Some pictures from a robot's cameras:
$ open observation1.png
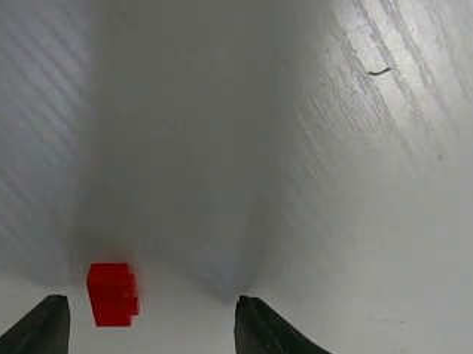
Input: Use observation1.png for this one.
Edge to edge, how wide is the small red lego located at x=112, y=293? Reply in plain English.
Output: A gripper closing on the small red lego located at x=112, y=293 needs an opening of about 0.5 in.
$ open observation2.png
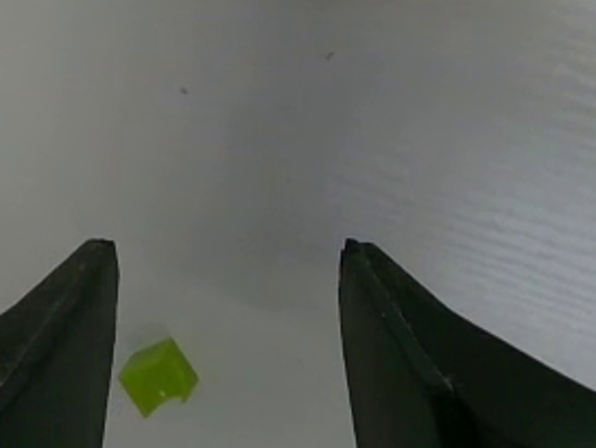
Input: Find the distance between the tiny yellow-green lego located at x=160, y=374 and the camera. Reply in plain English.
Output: In this image, the depth of the tiny yellow-green lego located at x=160, y=374 is roughly 10.0 in.
